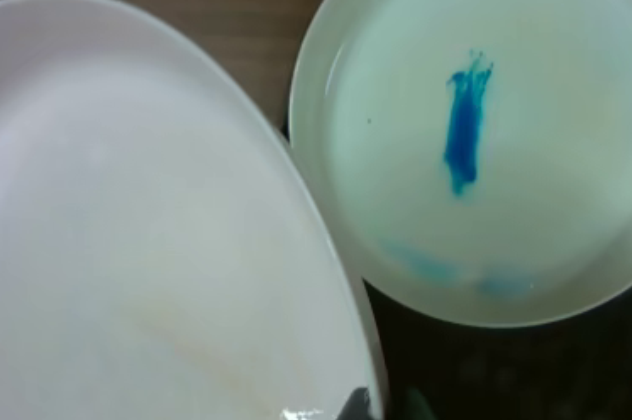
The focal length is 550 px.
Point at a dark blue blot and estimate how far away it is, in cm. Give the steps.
Location: (468, 80)
Endpoints: (453, 191), (473, 54)
Apparent size = √((473 - 453)² + (191 - 54)²) = 138 px
True size ≈ 6.7 cm
Depth = focal length · true size / apparent size = 550 · 6.7 / 138 = 26.7 cm
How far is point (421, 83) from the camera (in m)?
0.265
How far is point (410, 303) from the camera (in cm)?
25.3
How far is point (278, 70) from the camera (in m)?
0.282
